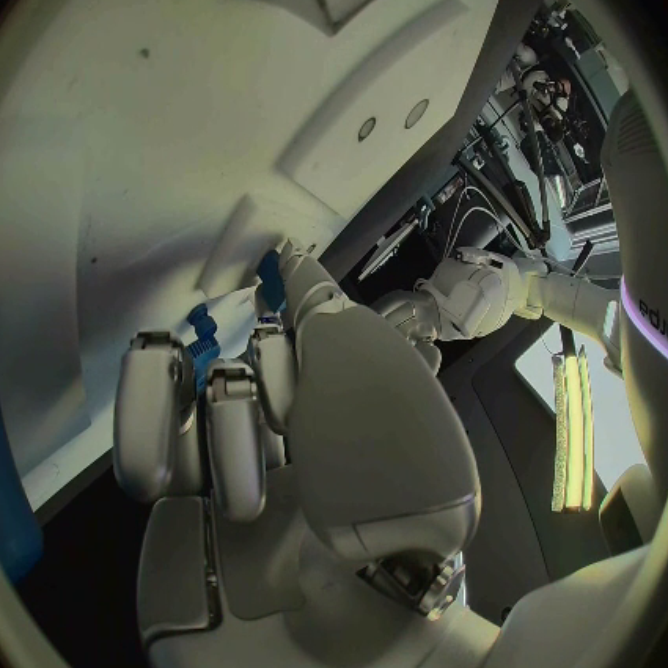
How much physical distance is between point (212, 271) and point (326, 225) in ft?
0.356

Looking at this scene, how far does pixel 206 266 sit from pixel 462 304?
0.801ft

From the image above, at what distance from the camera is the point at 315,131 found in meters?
0.076

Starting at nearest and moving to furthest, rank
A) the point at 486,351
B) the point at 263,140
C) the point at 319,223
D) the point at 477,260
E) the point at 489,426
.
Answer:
the point at 263,140, the point at 319,223, the point at 477,260, the point at 489,426, the point at 486,351

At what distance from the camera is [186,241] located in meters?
0.070

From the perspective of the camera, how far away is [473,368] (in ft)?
7.930

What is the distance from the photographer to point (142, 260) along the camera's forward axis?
56mm

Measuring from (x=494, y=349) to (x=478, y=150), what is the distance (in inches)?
93.91

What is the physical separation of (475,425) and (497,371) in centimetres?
61.4

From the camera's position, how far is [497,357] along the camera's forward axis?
2.182 metres

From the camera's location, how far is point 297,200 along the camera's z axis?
11.5 centimetres

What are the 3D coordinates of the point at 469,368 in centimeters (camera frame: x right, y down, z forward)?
(179.8, 35.9, 250.6)

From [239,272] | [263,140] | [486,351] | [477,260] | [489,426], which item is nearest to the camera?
[263,140]

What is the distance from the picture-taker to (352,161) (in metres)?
0.113

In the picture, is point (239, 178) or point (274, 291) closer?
point (239, 178)

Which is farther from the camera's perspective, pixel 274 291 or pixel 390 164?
pixel 390 164

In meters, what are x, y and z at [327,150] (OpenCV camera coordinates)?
(-0.002, -0.070, 0.087)

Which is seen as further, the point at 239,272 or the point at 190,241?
the point at 239,272

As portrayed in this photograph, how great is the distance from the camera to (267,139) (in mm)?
66

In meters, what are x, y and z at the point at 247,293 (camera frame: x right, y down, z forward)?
(-0.071, -0.027, 0.164)

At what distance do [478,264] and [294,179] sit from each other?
0.256m

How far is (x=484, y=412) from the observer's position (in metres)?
1.847
